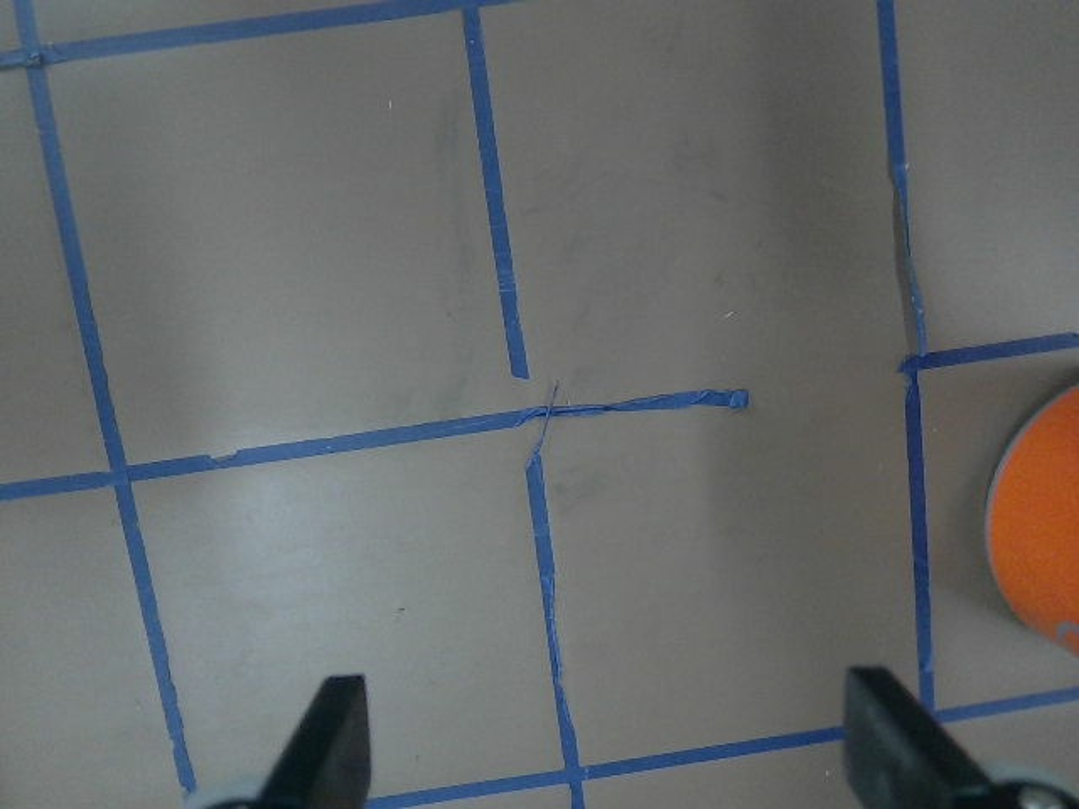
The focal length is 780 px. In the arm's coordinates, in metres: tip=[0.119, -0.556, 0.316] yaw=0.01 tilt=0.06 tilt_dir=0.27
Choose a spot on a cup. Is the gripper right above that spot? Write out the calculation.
Cup: pixel (1049, 531)
Spot straight below the gripper: (538, 457)
Error right in the picture ≈ 0.279 m
Error up in the picture ≈ -0.042 m
Picture right, in the arm's axes = (cos(yaw), sin(yaw)) = (cos(0.01), sin(0.01)) = (1.000, 0.010)
Picture up, in the arm's axes = (-sin(yaw), cos(yaw)) = (-0.010, 1.000)
Move = error right · picture right + error up · picture up = 0.279 · (1.000, 0.010) + (-0.042) · (-0.010, 1.000) = (0.279, -0.039) m
Target = tip + move = (0.119, -0.556) + (0.279, -0.039) = (0.398, -0.595) m
Length of the move = √(0.279² + (-0.039)²) = 0.282 m
Lined up (within 0.02 m)? 0.282 ≥ 0.02, so no
